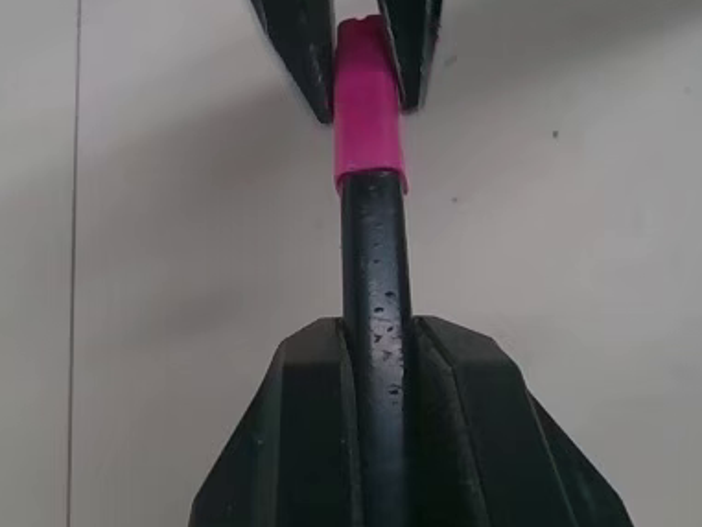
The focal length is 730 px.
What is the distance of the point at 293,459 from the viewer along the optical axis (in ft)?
0.22

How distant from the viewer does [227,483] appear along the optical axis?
0.07 metres

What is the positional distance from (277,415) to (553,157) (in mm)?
166

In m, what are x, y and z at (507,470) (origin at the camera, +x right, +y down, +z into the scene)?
(0.014, 0.019, 0.066)

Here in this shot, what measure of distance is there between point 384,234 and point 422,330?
1.5 centimetres

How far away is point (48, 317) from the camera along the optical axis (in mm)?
270

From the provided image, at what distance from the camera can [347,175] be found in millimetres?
104

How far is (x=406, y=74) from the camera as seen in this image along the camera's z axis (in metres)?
0.11

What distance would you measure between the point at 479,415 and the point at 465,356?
0.01 m

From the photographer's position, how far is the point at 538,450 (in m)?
0.07

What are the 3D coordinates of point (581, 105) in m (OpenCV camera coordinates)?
(0.068, -0.047, 0.220)

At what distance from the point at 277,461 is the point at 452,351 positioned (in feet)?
0.08

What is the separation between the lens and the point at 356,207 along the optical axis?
10.1 cm

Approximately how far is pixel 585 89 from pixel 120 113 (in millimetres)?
181

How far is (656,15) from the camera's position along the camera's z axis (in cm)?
22.4

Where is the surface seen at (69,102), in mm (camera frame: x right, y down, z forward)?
(-124, -71, 314)

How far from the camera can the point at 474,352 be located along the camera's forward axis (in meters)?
0.08

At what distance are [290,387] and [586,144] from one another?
16.5cm
